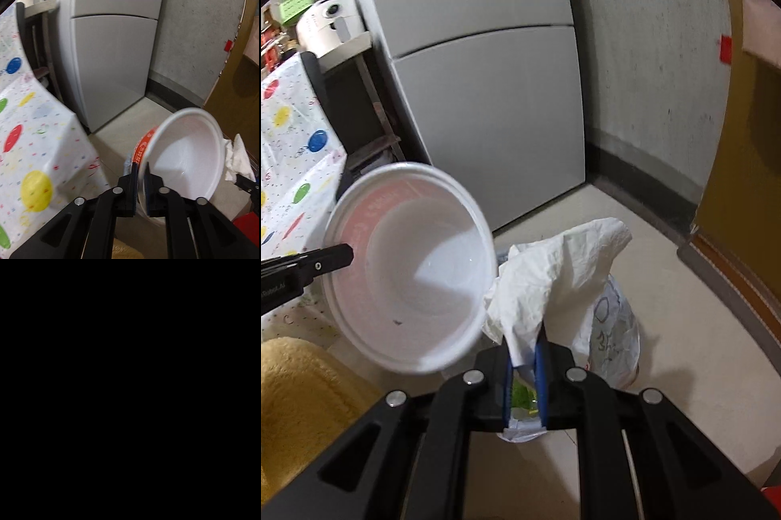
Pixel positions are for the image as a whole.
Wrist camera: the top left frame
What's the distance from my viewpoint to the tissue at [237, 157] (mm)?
129 millimeters
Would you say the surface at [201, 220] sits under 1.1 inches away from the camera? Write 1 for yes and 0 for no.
0
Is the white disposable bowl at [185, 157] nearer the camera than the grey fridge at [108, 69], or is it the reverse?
the white disposable bowl
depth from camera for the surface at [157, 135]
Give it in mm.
100 millimeters
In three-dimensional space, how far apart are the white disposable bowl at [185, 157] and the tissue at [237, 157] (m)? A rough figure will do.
0.09 meters
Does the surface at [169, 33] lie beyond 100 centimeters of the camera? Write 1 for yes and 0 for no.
0
